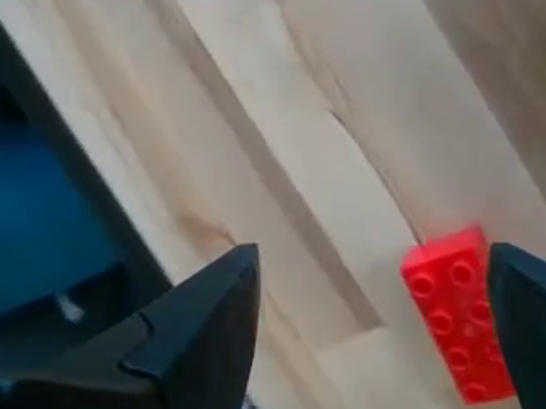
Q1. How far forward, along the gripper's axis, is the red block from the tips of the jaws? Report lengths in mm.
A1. Close to 76 millimetres.

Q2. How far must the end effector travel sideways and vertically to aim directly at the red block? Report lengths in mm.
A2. Adjust 39 millimetres to the right and 64 millimetres down.

